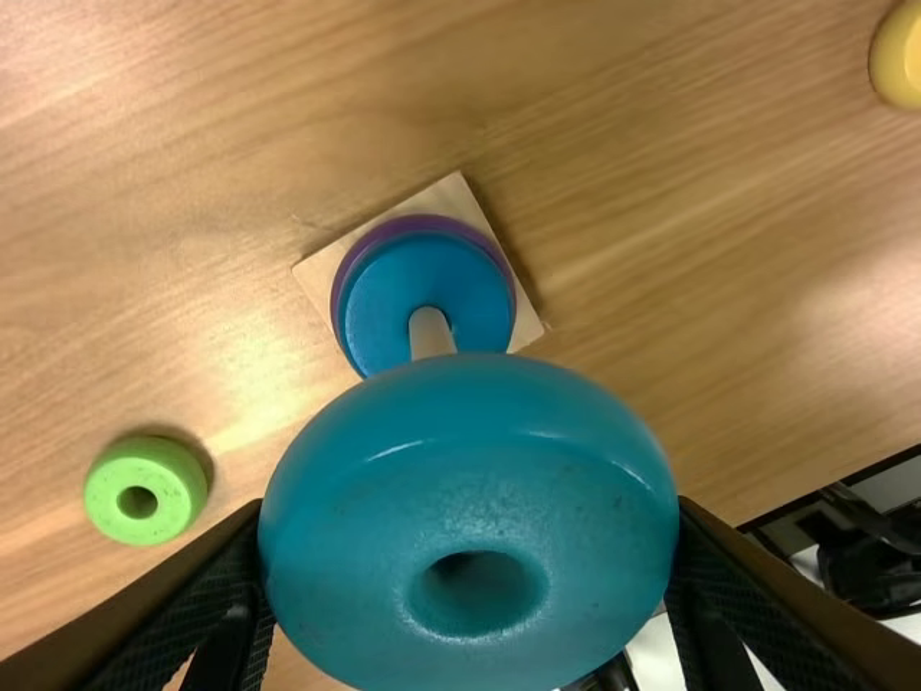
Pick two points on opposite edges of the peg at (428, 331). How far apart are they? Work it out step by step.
True span ≈ 1.4 cm
Endpoints: (408, 335), (449, 328)
Apparent span = sqrt((449 - 408)^2 + (335 - 328)^2) = 42 px
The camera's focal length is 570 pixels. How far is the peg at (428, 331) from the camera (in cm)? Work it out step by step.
Distance from the camera = focal length * true span / apparent span = 570 * 1.4 / 42 = 19.0 cm
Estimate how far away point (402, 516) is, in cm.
7.2
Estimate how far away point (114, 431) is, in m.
0.270
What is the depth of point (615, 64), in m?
0.250
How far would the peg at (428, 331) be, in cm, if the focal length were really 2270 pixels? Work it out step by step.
Distance from the camera = focal length * true span / apparent span = 2270 * 1.4 / 42 = 75.7 cm
